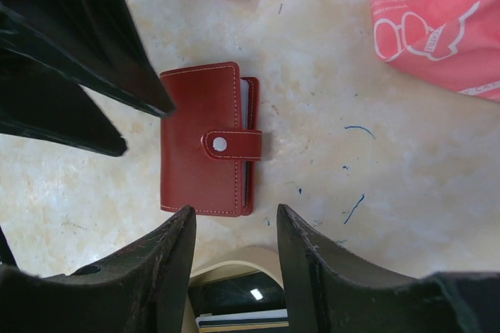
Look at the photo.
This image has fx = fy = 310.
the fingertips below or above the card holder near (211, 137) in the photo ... below
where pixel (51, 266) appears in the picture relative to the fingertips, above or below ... below
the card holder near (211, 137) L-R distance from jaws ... left: 0.018 m
